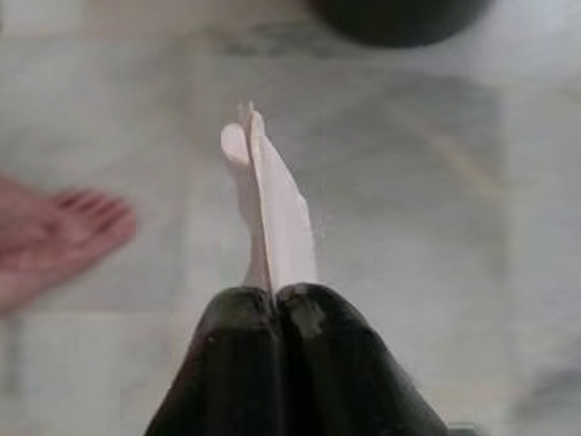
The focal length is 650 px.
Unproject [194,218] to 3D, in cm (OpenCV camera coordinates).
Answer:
(-10.4, 0.2, 69.1)

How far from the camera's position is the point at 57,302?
693 millimetres

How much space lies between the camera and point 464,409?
0.629m

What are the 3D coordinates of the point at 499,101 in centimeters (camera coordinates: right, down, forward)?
(21.1, -11.7, 69.0)

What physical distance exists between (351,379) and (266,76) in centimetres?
70.6

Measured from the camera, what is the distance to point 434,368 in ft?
2.094

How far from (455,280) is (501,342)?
7.2cm

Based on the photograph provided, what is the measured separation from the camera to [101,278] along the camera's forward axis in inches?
27.14

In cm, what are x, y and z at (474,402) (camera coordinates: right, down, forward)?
(17.6, 17.8, 62.9)

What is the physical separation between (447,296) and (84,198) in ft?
1.315

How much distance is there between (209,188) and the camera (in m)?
0.701

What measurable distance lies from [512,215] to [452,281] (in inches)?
3.48

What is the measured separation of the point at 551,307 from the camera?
0.642 m

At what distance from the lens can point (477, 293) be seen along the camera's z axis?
649mm

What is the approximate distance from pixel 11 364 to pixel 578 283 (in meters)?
0.601

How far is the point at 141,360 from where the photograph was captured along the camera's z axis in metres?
0.665

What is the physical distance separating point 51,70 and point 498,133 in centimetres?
52.6

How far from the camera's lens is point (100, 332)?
2.223ft
